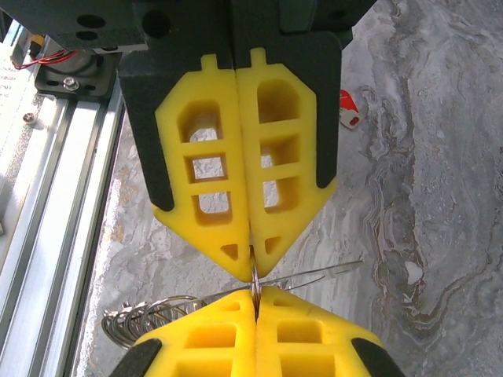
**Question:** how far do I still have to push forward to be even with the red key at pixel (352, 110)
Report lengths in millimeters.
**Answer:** 288 millimeters

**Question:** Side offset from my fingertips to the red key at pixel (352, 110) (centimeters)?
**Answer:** 11.5 centimeters right

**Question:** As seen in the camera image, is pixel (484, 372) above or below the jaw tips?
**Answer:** below

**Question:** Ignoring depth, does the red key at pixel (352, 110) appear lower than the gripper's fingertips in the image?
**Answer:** no

